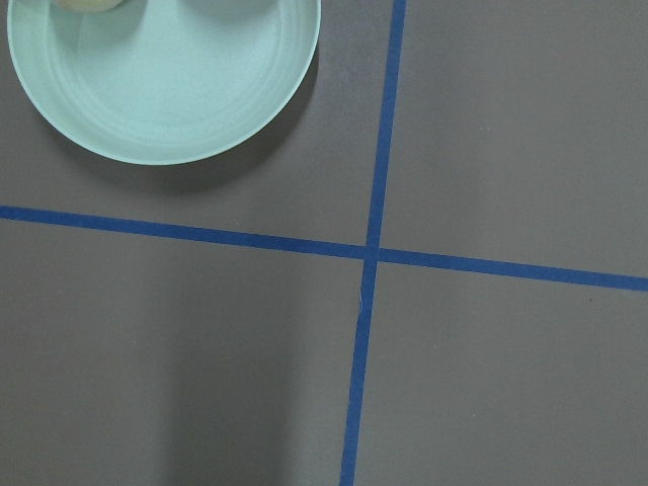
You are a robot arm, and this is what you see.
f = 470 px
Operator: What's the camera's distance to the spot at pixel (250, 444) in millimetres? Format: JSON
Robot: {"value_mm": 344}
Operator: What is the distance between the camera and the spot at pixel (627, 458) in millimetres? Format: JSON
Robot: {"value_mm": 341}
Operator: How far away from the viewer does the spot at pixel (350, 165) sit in millimetres? Format: JSON
Robot: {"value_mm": 358}
Operator: Estimate how far the spot at pixel (58, 269) lies from the spot at pixel (350, 233) in the physical scene. Measure in millimetres. Format: JSON
Robot: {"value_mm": 223}
Operator: Tell me the distance between the camera and the spot at pixel (424, 140). Measure in millimetres. Format: JSON
Robot: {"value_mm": 359}
Operator: quick q: the spot at pixel (58, 269) under 740 millimeters from the cam? Format: JSON
Robot: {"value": true}
Operator: Range to the spot at pixel (425, 381) in millimetres? Format: JSON
Robot: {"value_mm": 346}
Operator: What distance separates the spot at pixel (350, 233) from the camera in millimetres? Format: JSON
Robot: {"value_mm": 354}
